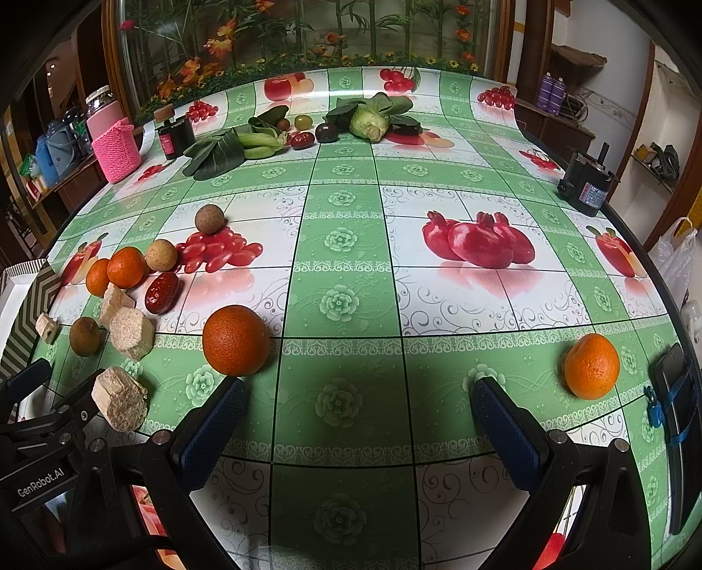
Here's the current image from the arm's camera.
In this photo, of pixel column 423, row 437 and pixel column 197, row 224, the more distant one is pixel column 197, row 224.
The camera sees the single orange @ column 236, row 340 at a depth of 9.7 cm.
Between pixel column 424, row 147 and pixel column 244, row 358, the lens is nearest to pixel column 244, row 358.
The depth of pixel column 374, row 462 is 9.4 cm.
